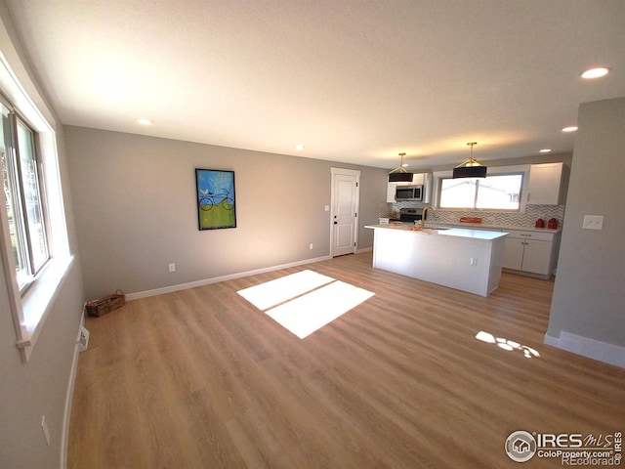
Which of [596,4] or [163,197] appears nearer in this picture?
[596,4]

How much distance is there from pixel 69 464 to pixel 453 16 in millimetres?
3074

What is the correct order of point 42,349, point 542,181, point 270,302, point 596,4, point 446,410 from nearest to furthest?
point 596,4 → point 42,349 → point 446,410 → point 270,302 → point 542,181

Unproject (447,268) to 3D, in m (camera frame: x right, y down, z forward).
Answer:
(2.23, 0.56, 4.05)

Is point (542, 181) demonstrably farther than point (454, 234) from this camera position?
Yes

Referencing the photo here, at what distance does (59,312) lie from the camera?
174cm

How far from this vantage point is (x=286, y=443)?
1486 mm

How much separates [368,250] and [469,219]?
8.19 ft

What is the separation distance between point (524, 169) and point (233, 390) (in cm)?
615

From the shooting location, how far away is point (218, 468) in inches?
53.0

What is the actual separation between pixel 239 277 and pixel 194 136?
243 centimetres

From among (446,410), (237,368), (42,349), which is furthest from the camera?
(237,368)

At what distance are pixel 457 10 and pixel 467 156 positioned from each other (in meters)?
4.50

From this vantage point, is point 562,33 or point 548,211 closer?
point 562,33

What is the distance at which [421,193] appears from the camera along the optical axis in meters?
6.21

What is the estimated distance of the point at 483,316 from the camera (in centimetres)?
306

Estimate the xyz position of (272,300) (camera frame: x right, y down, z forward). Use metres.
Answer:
(-0.57, 0.94, 3.51)

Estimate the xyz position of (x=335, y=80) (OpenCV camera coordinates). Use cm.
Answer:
(17, -115, 183)

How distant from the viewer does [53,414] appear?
4.39ft

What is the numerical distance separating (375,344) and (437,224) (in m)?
4.49

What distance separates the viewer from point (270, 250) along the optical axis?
192 inches

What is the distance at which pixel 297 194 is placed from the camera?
5.13 metres

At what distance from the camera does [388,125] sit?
9.53 ft
